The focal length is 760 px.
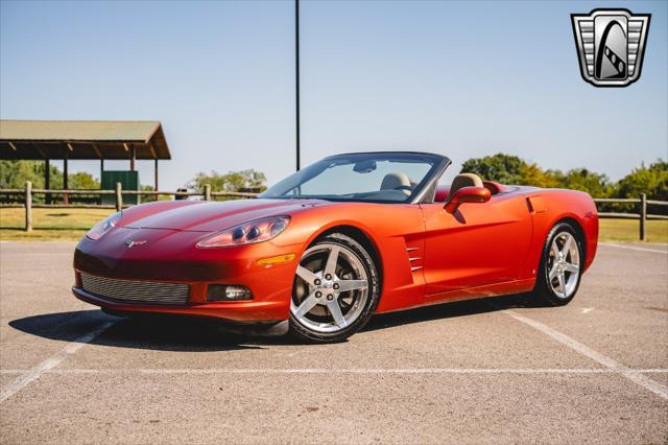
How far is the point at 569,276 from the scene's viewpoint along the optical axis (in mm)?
6688

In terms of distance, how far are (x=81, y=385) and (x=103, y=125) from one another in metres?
32.8

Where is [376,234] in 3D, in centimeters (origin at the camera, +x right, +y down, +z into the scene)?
(27, 8, 491)

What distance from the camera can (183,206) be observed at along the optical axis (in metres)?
5.52

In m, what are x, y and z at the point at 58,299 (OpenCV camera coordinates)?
(-2.41, 0.67, 6.65)

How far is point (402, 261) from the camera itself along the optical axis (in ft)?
16.6

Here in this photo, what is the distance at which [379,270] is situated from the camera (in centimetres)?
496

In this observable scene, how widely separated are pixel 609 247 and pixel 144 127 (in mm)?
23506

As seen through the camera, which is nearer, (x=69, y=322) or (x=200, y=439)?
(x=200, y=439)

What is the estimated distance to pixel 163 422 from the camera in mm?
3098

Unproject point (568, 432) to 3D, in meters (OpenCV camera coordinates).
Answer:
(0.93, 0.84, 3.02)

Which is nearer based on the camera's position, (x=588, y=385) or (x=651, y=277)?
(x=588, y=385)

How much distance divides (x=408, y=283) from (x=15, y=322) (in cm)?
284

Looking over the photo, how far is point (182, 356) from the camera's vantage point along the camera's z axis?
14.3ft

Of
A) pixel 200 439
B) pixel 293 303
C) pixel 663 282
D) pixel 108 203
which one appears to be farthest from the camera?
pixel 108 203

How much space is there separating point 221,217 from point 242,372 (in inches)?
46.0

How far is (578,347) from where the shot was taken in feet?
15.9

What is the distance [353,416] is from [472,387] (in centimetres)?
81

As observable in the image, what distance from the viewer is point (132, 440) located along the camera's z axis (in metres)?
2.87

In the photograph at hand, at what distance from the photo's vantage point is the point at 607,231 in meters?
28.0

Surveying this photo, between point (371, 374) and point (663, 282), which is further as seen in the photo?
point (663, 282)

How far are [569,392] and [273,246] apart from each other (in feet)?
5.95

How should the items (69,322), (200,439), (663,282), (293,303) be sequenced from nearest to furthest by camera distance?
(200,439) < (293,303) < (69,322) < (663,282)
